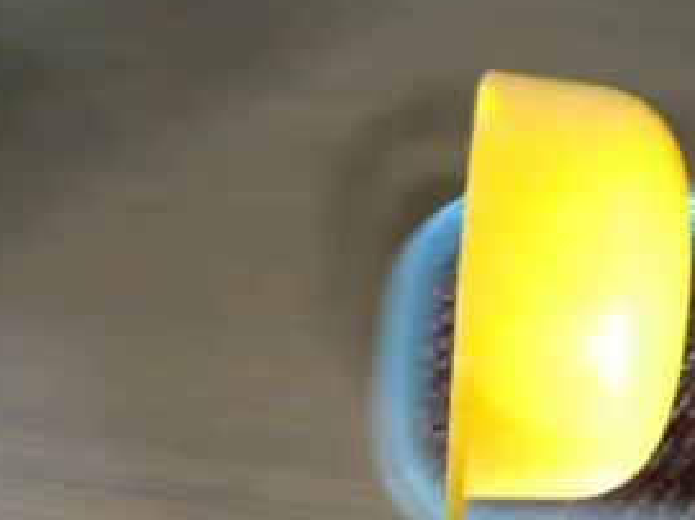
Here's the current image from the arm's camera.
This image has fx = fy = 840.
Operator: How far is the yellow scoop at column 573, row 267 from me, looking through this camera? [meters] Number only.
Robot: 0.104
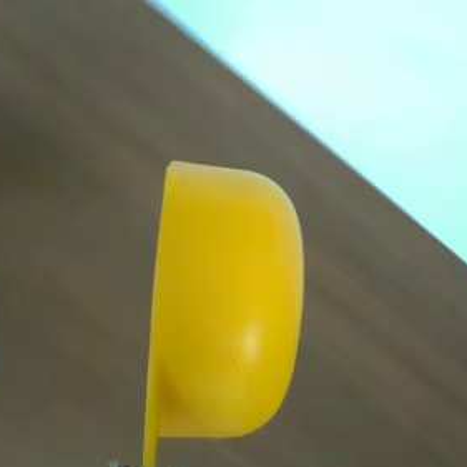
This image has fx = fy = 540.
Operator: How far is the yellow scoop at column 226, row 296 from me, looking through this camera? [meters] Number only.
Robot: 0.105
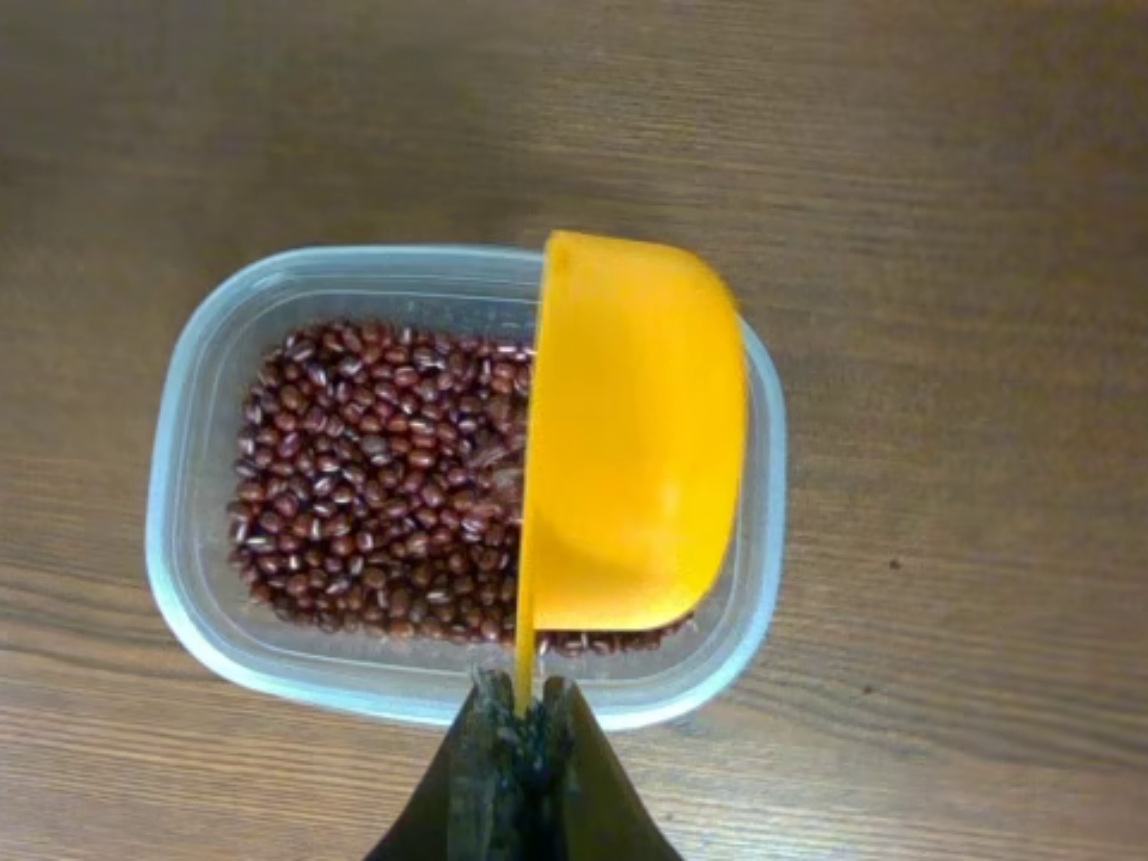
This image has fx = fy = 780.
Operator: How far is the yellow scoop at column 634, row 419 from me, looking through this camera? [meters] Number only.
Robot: 0.107
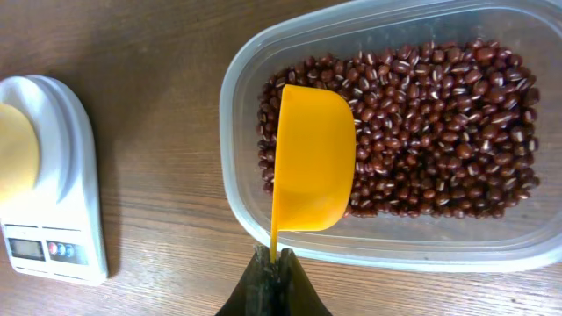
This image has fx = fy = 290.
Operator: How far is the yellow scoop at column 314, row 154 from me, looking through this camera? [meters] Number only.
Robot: 0.106
